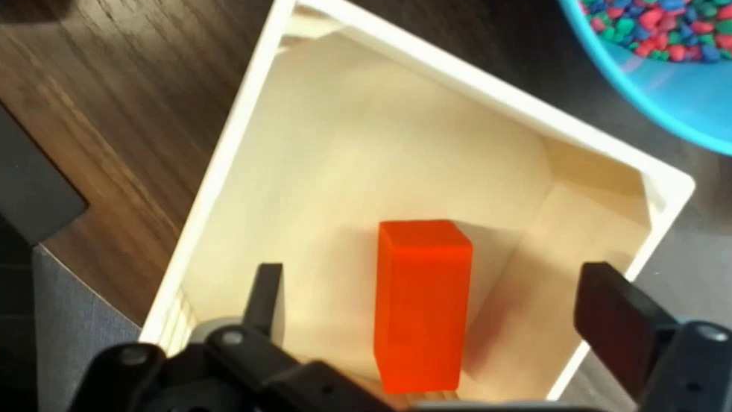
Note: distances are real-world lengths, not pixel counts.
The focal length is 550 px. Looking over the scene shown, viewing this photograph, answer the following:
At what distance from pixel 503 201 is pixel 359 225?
0.190 ft

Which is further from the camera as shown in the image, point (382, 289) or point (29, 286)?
point (29, 286)

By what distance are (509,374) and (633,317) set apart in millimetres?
72

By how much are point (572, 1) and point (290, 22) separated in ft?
0.22

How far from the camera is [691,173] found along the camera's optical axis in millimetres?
235

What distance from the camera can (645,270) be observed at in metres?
0.24

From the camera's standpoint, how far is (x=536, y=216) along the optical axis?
22.4cm

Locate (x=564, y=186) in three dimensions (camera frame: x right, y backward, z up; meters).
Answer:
(0.075, -0.212, 0.007)

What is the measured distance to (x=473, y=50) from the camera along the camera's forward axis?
0.664 ft

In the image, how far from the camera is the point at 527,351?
194 mm

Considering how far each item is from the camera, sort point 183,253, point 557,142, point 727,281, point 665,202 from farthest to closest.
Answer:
1. point 727,281
2. point 557,142
3. point 665,202
4. point 183,253

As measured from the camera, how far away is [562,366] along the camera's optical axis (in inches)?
6.90

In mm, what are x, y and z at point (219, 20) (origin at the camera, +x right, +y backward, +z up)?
(-50, -183, 63)

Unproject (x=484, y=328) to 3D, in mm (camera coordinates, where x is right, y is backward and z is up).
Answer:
(48, -224, -49)

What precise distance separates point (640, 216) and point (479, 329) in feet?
0.27

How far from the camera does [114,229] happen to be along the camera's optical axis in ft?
0.65

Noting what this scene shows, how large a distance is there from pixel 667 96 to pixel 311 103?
0.12 metres

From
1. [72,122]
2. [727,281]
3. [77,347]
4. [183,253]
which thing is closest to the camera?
[183,253]

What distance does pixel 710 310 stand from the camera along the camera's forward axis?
25.9 cm

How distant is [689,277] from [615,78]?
0.15m

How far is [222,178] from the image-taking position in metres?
0.14

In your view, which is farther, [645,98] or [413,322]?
[413,322]

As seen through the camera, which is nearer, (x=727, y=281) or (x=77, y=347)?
(x=727, y=281)
